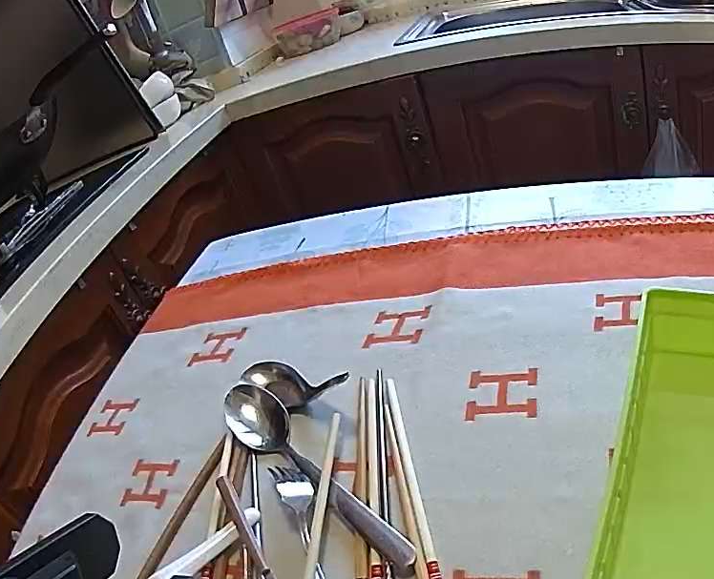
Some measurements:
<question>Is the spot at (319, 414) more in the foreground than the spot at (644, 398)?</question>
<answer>No.</answer>
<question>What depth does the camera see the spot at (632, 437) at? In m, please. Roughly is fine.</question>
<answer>Approximately 0.28 m.</answer>
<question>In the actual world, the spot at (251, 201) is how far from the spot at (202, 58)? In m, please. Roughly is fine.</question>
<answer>Approximately 0.37 m.</answer>
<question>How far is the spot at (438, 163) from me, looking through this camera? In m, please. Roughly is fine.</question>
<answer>Approximately 1.02 m.</answer>
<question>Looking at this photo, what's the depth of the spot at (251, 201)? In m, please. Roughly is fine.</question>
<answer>Approximately 1.11 m.</answer>
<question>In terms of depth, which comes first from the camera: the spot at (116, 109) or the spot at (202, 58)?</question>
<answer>The spot at (116, 109).</answer>
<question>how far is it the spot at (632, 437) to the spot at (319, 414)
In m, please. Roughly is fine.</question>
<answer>Approximately 0.22 m.</answer>
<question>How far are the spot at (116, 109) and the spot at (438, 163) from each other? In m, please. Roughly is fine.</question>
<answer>Approximately 0.59 m.</answer>
